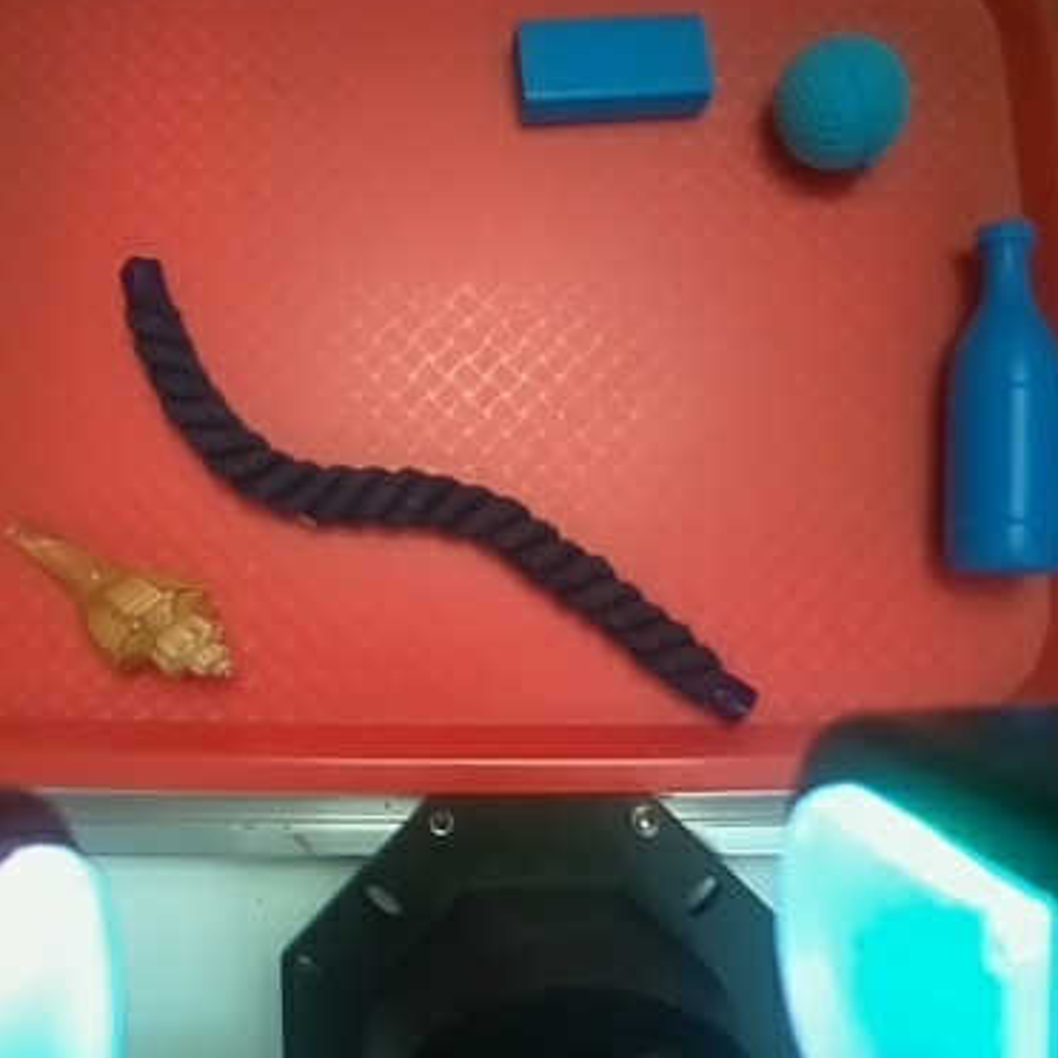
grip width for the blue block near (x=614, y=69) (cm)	3
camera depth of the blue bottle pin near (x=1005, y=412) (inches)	11
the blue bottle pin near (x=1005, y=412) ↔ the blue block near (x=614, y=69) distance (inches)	6
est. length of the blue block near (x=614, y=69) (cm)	6
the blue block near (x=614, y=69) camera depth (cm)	29
